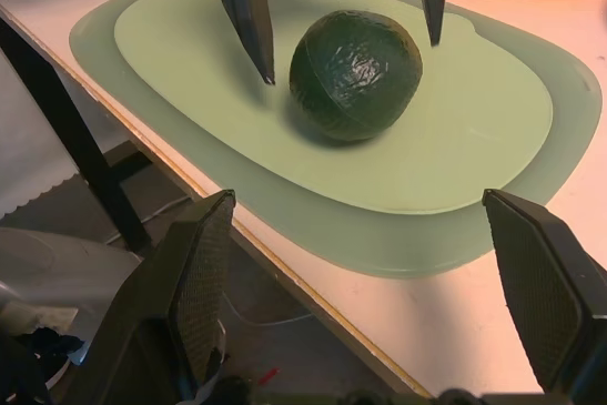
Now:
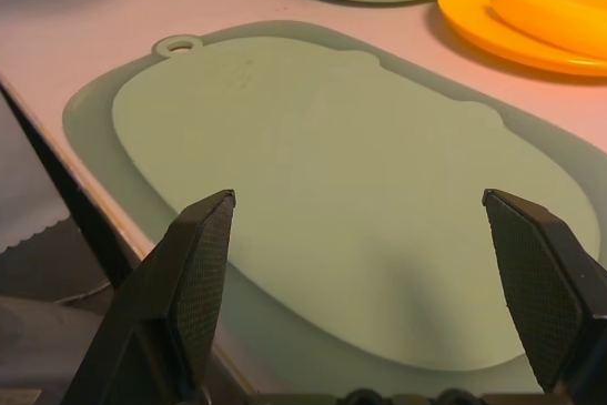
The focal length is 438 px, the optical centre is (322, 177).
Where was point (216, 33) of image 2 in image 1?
out of view
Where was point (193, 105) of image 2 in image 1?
[188, 28]
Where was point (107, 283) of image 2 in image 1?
[118, 234]
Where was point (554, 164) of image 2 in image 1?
[518, 63]
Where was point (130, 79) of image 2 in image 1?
[127, 8]
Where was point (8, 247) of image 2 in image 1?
[18, 206]
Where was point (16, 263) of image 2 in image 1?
[27, 220]
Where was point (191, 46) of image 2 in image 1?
out of view
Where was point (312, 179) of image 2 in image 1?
hidden
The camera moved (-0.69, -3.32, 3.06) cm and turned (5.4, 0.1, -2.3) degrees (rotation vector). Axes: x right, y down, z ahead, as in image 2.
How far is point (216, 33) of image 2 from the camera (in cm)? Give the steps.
In image 1: out of view, so can't triangulate
Estimated depth ~ 37.0 cm
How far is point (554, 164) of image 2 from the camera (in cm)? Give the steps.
In image 1: (518, 63)
Lens distortion: small
With the camera's turn undone = (518, 63) rotated by (-5.4, -0.1, 2.3) degrees = (517, 114)
Disparity in y = 114 - 164 = -50 px
Pixels from centre = 114 - 177 = -63 px
Depth = (focal length * move down - pixels from centre * move ahead) / disparity = (438 * (-3.32) - (-63) * 3.06) / (-50) = (-1454.16 - (-192.78)) / (-50) = -1261.38 / (-50) = 25.2 cm
